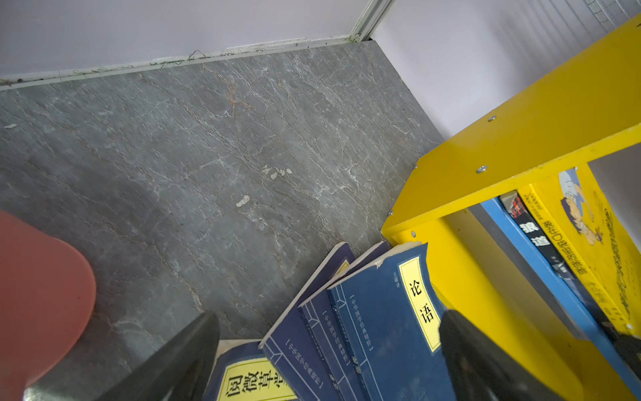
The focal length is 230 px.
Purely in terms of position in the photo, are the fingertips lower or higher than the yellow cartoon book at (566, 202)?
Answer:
Lower.
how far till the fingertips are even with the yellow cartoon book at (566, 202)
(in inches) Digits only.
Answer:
5.4
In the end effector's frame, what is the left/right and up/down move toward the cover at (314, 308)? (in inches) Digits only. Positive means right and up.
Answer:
(-0.3, -3.5)
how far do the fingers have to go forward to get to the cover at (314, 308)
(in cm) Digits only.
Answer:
8.0
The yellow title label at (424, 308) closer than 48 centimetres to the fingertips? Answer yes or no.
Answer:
Yes.
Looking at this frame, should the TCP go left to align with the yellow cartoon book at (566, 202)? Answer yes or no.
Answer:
No.
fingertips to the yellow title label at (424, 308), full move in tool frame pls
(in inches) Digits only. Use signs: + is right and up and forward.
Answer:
(4.6, -5.2, 4.5)
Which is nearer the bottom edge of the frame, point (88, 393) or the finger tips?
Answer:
Point (88, 393).
